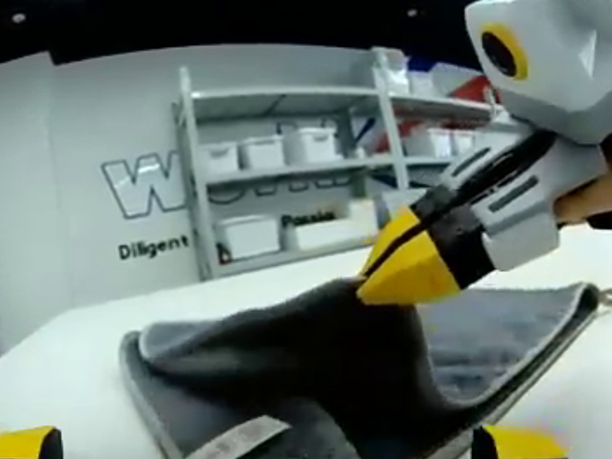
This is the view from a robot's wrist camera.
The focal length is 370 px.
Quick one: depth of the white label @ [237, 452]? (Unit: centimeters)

15.1 cm

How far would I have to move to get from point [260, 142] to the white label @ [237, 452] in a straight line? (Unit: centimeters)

247.0 cm

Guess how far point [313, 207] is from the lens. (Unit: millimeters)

3192 mm

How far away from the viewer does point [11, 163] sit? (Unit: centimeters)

199.0 cm

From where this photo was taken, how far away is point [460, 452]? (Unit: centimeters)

13.6 cm

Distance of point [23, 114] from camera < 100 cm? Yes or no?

No

